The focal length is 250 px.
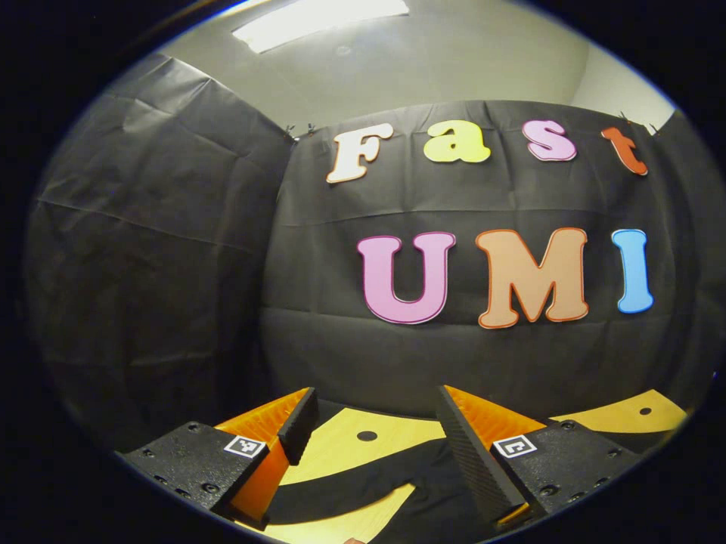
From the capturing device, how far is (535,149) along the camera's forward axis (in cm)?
46.4

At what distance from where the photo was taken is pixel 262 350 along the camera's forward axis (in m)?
0.82

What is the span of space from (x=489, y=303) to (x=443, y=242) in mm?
223

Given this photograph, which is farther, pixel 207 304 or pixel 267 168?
pixel 267 168

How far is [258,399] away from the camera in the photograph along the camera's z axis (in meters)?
0.75

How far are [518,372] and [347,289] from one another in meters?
0.56

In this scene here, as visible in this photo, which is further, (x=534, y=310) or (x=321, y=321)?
(x=321, y=321)

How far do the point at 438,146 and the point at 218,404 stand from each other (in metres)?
1.20

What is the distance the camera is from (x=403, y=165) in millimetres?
719

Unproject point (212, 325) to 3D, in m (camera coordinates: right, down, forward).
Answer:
(-0.480, 0.187, 0.634)

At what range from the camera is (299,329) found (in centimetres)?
76.5

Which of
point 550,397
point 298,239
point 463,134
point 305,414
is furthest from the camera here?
point 298,239

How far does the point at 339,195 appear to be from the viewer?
2.706 feet

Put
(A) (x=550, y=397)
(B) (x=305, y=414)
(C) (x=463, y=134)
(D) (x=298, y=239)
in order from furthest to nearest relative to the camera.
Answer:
1. (D) (x=298, y=239)
2. (C) (x=463, y=134)
3. (A) (x=550, y=397)
4. (B) (x=305, y=414)

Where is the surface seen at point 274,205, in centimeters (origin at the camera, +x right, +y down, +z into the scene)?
(-38.2, -31.8, 94.0)

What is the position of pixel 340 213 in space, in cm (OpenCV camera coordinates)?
(-7.9, -23.0, 80.7)

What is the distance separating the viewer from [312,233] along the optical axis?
846 millimetres

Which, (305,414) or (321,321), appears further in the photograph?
(321,321)

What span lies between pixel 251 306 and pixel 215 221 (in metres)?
0.37

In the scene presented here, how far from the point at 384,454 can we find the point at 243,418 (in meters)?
0.47

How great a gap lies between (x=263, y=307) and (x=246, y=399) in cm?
41.6

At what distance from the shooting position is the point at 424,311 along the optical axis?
614 millimetres

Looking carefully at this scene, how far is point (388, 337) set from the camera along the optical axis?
25.02 inches
